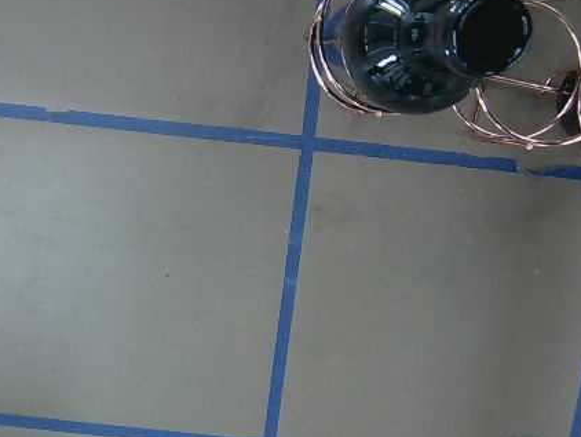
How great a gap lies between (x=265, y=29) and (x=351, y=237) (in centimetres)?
16.2

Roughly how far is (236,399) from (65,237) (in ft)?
0.587

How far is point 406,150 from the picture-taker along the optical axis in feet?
1.537

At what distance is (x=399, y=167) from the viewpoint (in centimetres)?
47.0

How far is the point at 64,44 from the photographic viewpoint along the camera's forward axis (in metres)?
0.448

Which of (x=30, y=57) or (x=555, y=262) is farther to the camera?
(x=555, y=262)

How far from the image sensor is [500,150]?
471 millimetres

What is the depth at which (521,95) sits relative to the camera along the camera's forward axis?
0.465 metres

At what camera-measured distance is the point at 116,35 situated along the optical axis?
17.64 inches

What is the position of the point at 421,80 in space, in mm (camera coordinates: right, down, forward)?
(59, -62, 291)

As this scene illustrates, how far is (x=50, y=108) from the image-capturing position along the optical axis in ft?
1.491

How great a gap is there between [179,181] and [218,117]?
54 millimetres

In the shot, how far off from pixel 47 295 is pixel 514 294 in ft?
1.153

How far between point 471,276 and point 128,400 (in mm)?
278

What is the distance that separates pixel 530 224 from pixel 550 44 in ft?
0.420

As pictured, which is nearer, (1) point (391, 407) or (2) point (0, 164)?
(2) point (0, 164)

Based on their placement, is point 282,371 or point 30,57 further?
point 282,371

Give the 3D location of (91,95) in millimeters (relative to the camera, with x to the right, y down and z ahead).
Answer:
(-143, -88, 454)

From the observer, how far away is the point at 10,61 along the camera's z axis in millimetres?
448

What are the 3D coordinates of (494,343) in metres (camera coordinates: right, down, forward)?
(0.155, 0.095, 0.495)

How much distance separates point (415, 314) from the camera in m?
0.489
